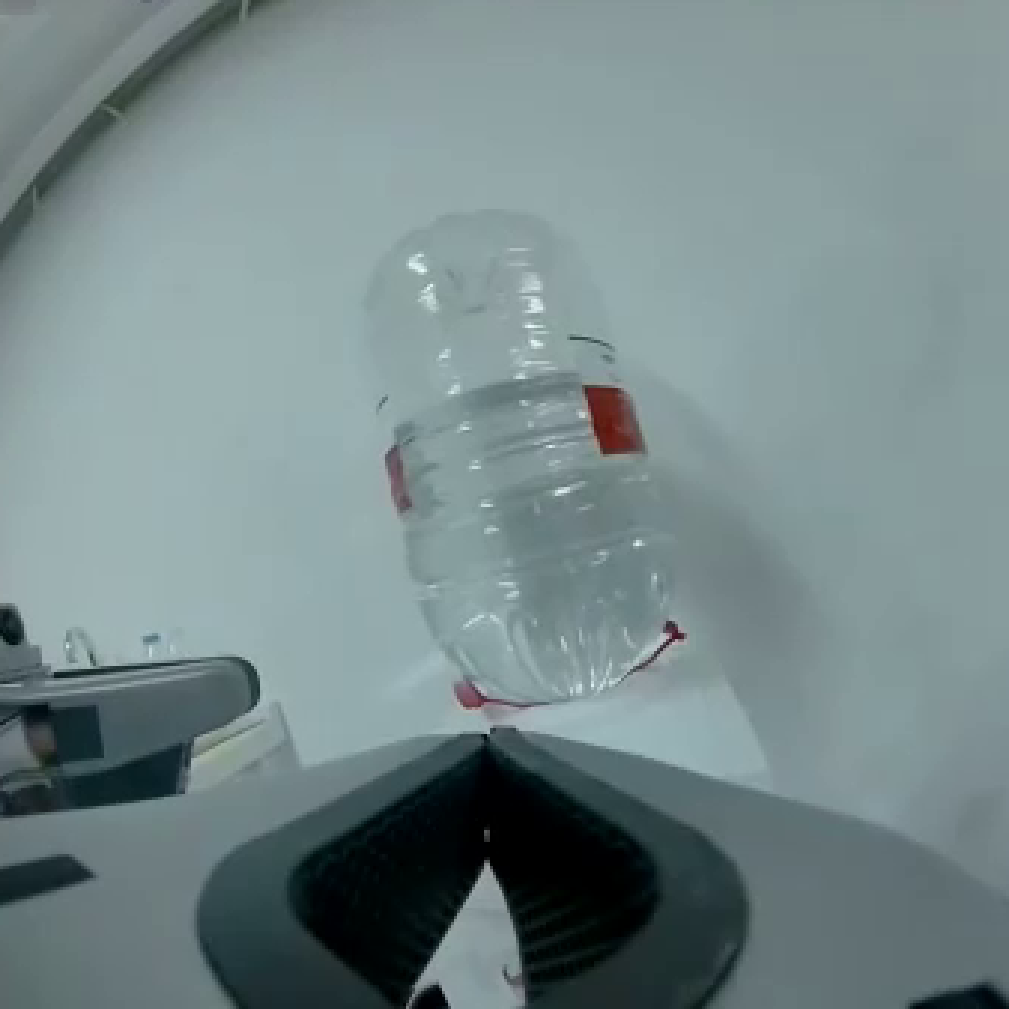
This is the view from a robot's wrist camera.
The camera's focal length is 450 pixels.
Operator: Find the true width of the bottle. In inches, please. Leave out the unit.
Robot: 8.4
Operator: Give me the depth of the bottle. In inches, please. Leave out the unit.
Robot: 13.1
